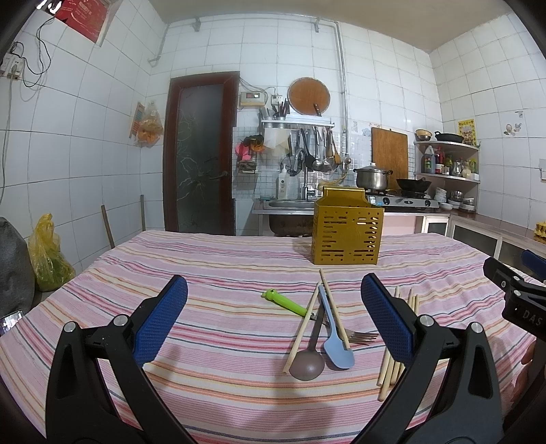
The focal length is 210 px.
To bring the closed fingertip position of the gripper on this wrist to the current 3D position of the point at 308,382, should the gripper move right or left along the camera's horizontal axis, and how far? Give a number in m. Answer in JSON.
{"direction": "right", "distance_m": 0.034}

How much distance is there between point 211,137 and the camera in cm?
163.5

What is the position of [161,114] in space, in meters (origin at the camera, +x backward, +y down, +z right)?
(-1.543, -0.925, -1.005)

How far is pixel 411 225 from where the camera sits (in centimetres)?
130.8

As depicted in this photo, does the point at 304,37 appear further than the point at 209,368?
Yes

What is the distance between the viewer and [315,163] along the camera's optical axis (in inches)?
61.18

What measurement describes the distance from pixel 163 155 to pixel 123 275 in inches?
63.80

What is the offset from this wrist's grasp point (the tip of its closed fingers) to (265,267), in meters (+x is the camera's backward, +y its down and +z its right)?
(-0.287, 0.065, -0.015)

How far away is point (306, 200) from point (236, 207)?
22.97 inches

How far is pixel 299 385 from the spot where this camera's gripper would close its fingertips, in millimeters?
126

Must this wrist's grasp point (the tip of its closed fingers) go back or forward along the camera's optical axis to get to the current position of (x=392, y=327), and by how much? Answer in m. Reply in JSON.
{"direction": "back", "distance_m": 0.064}

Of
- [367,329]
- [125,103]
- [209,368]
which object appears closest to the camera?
[209,368]

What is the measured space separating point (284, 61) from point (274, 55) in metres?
0.113

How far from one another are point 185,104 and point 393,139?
1950 millimetres

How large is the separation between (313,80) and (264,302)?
1.858 m

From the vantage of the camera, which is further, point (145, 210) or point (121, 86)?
point (145, 210)

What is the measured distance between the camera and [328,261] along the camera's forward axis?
447 mm

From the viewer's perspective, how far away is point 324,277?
372mm

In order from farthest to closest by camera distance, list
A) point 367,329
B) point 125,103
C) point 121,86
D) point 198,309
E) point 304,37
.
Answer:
1. point 304,37
2. point 125,103
3. point 121,86
4. point 198,309
5. point 367,329

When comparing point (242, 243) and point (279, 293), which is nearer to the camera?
point (279, 293)

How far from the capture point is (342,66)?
152.8 cm

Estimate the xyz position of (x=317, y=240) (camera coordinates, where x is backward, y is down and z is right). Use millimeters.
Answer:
(-441, 49, 96)

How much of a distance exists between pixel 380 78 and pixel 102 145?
8.178 ft

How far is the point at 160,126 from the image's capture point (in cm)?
153.5

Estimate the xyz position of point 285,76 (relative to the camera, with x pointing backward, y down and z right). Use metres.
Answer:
(-1.545, -1.236, 0.107)

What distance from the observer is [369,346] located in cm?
19.2

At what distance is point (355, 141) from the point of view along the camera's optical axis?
1.671m
